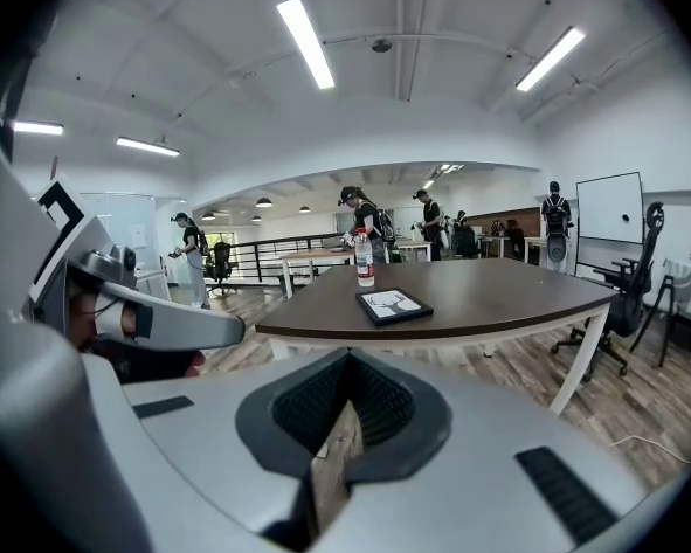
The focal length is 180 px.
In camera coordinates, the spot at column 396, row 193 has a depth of 5.01 meters.
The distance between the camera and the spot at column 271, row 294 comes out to 3.23 meters.
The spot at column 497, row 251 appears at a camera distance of 3.38 meters.
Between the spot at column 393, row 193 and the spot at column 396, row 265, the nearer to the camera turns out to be the spot at column 396, row 265.
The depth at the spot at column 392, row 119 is 2.27 meters.
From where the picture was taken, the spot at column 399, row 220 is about 5.25 meters away.
